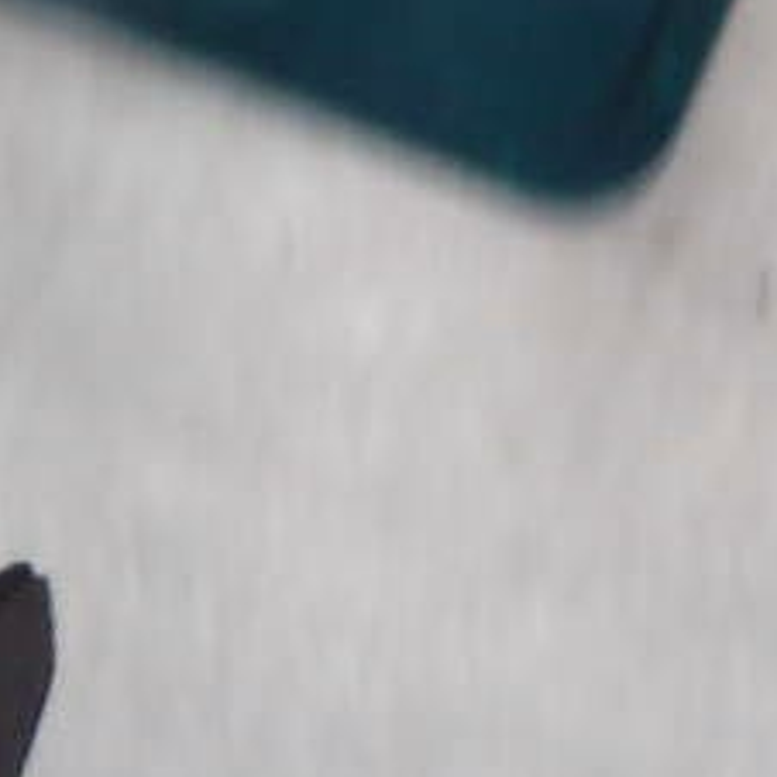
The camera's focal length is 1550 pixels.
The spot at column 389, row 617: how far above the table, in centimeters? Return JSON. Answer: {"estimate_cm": 0.0}
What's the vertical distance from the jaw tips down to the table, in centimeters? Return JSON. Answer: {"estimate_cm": 21.3}
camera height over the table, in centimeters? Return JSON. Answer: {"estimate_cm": 33.7}
